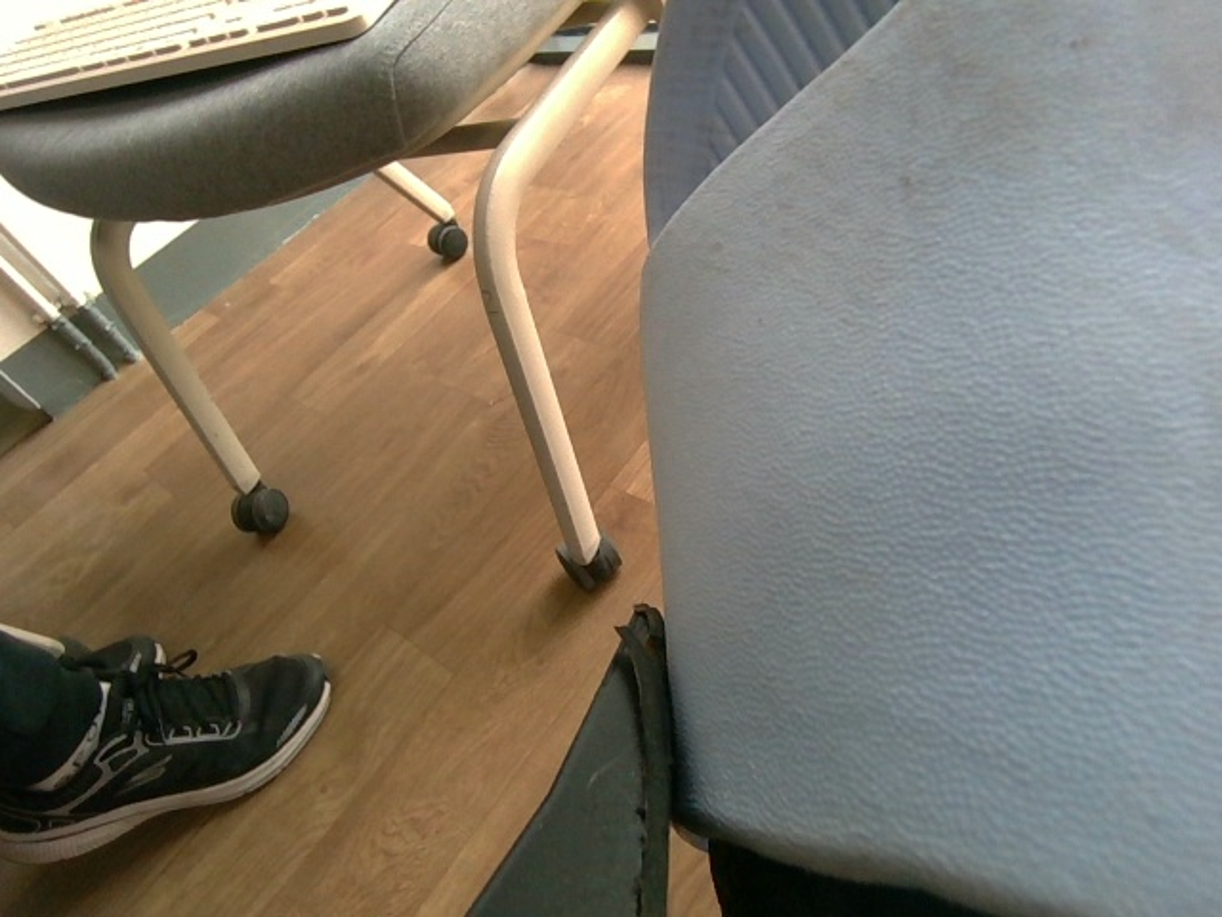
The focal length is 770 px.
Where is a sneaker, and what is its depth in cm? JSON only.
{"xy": [184, 744], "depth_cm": 60.7}
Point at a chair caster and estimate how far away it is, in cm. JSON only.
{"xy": [260, 511], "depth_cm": 84.9}
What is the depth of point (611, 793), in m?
0.07
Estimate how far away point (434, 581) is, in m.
0.78
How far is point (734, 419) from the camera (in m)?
0.07
